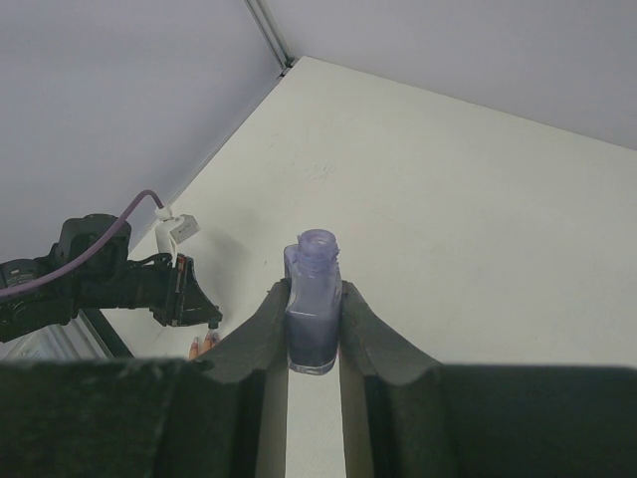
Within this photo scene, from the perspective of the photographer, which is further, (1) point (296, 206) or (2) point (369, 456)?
(1) point (296, 206)

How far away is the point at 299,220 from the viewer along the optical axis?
0.685 metres

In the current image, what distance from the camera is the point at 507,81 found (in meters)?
0.575

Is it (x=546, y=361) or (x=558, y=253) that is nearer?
(x=546, y=361)

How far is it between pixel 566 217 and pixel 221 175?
623mm

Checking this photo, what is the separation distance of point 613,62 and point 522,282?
282mm

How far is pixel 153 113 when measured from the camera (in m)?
0.791

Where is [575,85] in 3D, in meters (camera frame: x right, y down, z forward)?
(0.339, -0.210, 0.508)

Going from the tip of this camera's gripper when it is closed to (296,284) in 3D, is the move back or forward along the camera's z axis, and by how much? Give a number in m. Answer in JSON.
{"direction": "back", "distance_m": 0.023}

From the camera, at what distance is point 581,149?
0.559 meters

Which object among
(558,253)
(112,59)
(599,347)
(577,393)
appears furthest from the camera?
(112,59)

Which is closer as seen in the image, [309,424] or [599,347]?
[599,347]

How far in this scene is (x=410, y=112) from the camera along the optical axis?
0.703 meters

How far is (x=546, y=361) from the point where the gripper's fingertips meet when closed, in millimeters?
432

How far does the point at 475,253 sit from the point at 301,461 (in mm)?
369

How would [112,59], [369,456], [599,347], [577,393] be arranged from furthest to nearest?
[112,59], [599,347], [369,456], [577,393]

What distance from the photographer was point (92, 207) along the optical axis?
31.04 inches

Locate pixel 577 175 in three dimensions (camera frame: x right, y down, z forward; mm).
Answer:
(366, -97, 545)

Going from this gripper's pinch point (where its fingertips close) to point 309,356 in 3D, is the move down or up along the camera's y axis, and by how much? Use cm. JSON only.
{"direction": "down", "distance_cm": 1.8}

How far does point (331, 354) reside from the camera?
0.126 meters

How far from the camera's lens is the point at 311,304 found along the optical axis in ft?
0.390

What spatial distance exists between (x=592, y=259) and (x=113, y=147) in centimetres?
83.3

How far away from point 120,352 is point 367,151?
0.575 metres

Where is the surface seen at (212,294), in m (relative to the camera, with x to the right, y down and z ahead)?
(-0.188, 0.088, 0.682)

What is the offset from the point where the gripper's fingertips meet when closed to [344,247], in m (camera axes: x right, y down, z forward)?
(0.042, -0.012, 0.480)

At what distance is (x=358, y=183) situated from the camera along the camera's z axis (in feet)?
2.216

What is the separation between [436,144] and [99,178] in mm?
650
